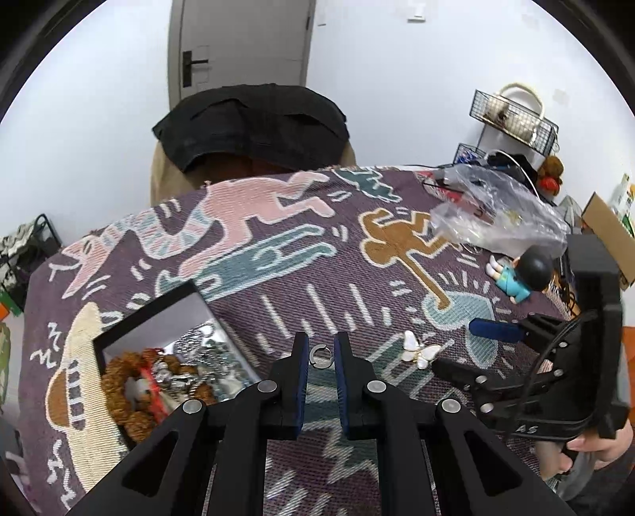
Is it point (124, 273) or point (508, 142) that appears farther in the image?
point (508, 142)

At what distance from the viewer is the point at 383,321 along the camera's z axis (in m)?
0.235

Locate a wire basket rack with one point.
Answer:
[512,115]

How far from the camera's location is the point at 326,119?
1.674ft

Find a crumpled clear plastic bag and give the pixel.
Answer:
(496, 214)

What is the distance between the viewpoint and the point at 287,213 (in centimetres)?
34.3

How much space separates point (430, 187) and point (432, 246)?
0.218 metres

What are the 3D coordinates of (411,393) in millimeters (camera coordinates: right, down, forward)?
(80, 103, 186)

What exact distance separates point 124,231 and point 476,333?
1.506 ft

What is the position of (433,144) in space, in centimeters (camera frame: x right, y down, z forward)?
(44.9, -52.2, 79.0)

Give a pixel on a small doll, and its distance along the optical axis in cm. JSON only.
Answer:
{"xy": [524, 272], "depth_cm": 24.0}

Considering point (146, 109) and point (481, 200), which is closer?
point (481, 200)

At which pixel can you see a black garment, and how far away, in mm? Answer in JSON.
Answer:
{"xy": [254, 123], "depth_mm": 464}

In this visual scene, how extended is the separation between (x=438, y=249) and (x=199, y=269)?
1.049 feet

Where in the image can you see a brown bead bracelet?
[131, 391]

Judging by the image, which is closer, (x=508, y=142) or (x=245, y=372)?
(x=245, y=372)

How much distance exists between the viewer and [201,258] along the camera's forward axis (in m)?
0.266

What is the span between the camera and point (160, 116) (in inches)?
37.38

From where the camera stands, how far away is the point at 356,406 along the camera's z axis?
74mm

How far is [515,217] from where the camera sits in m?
0.314

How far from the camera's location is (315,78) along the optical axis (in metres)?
1.174

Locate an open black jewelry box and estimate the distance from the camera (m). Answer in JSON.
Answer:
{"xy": [148, 314], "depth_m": 0.154}

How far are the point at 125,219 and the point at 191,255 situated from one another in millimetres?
142
